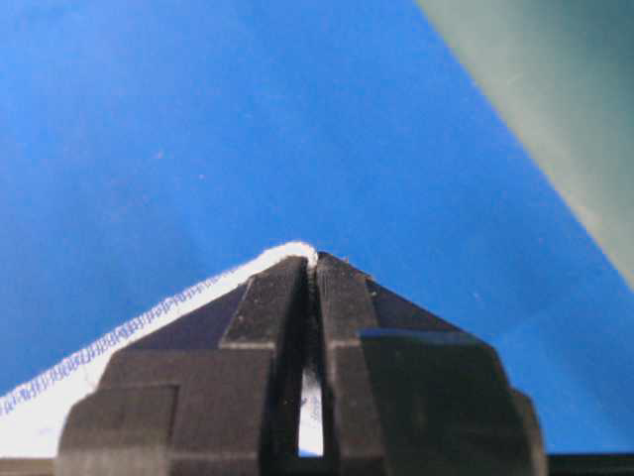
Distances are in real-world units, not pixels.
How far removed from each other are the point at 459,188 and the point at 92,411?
27.1 cm

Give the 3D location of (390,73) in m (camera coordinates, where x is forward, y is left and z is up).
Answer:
(0.347, -0.042, 0.093)

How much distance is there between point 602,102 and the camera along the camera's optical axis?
0.330 meters

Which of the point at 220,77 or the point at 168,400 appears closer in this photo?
the point at 168,400

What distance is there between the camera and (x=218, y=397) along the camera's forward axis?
0.238ft

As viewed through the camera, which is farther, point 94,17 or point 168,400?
point 94,17

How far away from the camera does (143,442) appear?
0.066 metres

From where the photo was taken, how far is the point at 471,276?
301mm

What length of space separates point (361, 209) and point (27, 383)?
171 mm

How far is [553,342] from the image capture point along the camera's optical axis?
0.944 feet

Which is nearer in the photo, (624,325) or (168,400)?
(168,400)

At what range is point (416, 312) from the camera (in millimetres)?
102

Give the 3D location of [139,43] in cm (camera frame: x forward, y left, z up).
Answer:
(35.7, 9.6, 11.3)

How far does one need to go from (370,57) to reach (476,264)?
0.130m

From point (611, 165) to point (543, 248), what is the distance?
0.057 meters

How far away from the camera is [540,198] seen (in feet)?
1.038

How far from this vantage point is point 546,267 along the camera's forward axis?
30.2 centimetres

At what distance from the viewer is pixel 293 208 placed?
0.315 m

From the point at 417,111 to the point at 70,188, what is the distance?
0.181 metres

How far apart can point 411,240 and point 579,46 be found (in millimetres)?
144

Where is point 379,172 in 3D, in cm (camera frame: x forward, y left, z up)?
(32.3, -3.4, 3.8)
